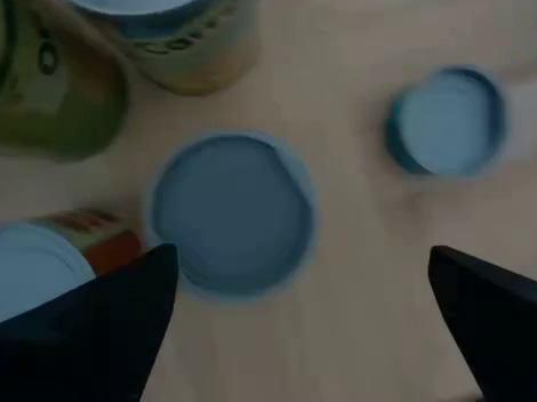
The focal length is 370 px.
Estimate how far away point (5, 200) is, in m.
0.187
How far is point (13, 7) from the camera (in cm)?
10.0
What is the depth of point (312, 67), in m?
0.190
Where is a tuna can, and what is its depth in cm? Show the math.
Position in the image: (446, 120)
Opposite edges: (445, 67), (445, 175)
Size in the image = 175 - 67 = 108 px
Physical size ≈ 6.1 cm
Depth = focal length × physical size / size in the image = 370 × 6.1 / 108 = 20.9 cm
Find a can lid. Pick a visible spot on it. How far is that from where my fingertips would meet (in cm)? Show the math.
Where the fingertips would meet: pixel (311, 264), depth ≈ 11.0 cm
Can lid: pixel (234, 214), depth ≈ 14.6 cm
Ahead = object depth - fingertip depth = 14.6 - 11.0 = 3.6 cm
Right of the fingertips ≈ -2.7 cm
Down from the fingertips ≈ -1.4 cm
Straight-line distance = √(ahead² + right² + down²) = √(3.6² + (-2.7)² + (-1.4)²) = 4.7 cm
